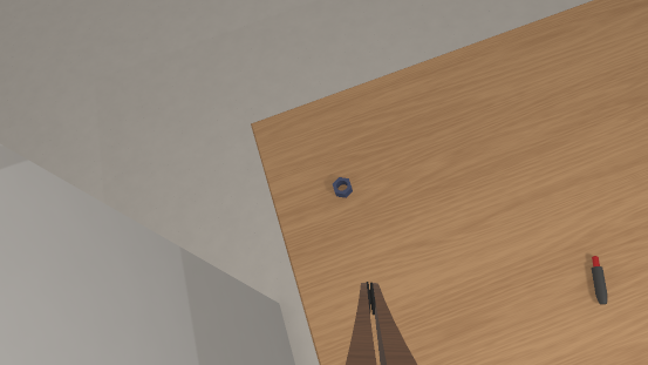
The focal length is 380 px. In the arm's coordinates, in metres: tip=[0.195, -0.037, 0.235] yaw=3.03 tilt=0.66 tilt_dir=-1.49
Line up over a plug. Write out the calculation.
Plug: at (599, 281)
Spot straight below the gripper: (387, 335)
Error right in the picture ≈ 0.194 m
Error up in the picture ≈ 0.050 m
Picture right, in the arm's axes = (cos(yaw), sin(yaw)) = (cos(3.03), sin(3.03)) = (-0.994, 0.111)
Picture up, in the arm's axes = (-sin(yaw), cos(yaw)) = (-0.111, -0.994)
Move = error right * picture right + error up * picture up = 0.194 * (-0.994, 0.111) + 0.050 * (-0.111, -0.994) = (-0.198, -0.028) m
New position = tip + move = (0.195, -0.037) + (-0.198, -0.028) = (-0.003, -0.065) m
Length of the move = sqrt((-0.198)^2 + (-0.028)^2) = 0.200 m
Already lined up (within 0.02 m)? 0.200 >= 0.02, so no
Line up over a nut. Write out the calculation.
Nut: at (342, 193)
Spot straight below the gripper: (387, 335)
Error right in the picture ≈ -0.047 m
Error up in the picture ≈ 0.147 m
Picture right, in the arm's axes = (cos(yaw), sin(yaw)) = (cos(3.03), sin(3.03)) = (-0.994, 0.111)
Picture up, in the arm's axes = (-sin(yaw), cos(yaw)) = (-0.111, -0.994)
Move = error right * picture right + error up * picture up = -0.047 * (-0.994, 0.111) + 0.147 * (-0.111, -0.994) = (0.030, -0.151) m
New position = tip + move = (0.195, -0.037) + (0.030, -0.151) = (0.225, -0.188) m
Length of the move = sqrt(0.030^2 + (-0.151)^2) = 0.154 m
Already lined up (within 0.02 m)? 0.154 >= 0.02, so no
